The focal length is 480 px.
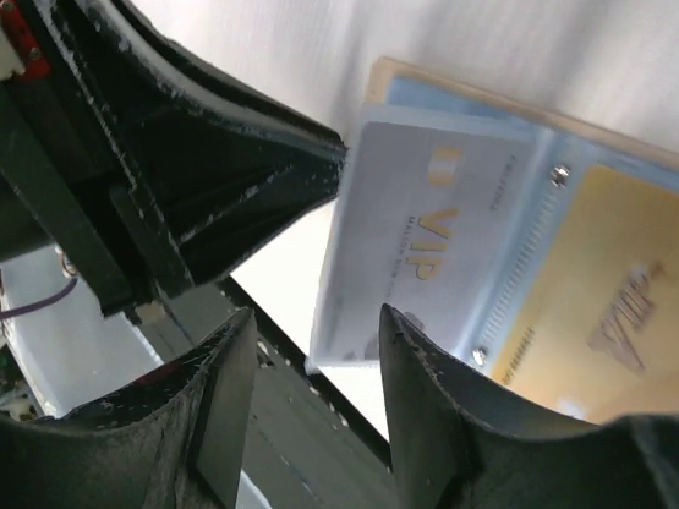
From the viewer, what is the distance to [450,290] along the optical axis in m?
0.170

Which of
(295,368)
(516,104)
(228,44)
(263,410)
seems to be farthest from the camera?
(263,410)

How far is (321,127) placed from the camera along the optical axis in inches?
7.35

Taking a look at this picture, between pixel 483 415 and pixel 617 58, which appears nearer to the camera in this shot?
pixel 483 415

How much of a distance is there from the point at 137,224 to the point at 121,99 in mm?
35

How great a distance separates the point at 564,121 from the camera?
0.459ft

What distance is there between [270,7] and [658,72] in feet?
0.510

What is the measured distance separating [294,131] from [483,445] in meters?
0.125

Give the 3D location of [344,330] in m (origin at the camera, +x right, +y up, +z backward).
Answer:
(0.002, -0.026, -0.167)

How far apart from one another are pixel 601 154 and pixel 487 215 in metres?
0.037

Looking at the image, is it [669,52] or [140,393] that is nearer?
[140,393]

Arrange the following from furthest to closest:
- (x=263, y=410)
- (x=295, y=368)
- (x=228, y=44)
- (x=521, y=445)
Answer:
1. (x=263, y=410)
2. (x=295, y=368)
3. (x=228, y=44)
4. (x=521, y=445)

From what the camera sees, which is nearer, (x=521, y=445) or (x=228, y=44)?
(x=521, y=445)

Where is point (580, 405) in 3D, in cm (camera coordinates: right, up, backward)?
(8.0, -5.0, -16.0)

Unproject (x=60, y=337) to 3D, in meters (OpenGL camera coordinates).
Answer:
(-0.346, -0.102, -0.584)

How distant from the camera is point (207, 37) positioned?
0.246 m

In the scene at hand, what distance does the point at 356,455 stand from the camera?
0.814 feet

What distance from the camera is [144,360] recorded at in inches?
16.00

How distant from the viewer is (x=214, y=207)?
6.02 inches

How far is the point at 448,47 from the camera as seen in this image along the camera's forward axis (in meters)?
0.159

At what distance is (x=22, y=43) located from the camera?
0.321ft

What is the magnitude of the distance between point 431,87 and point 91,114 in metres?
0.109

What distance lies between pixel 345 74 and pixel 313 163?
1.88 inches
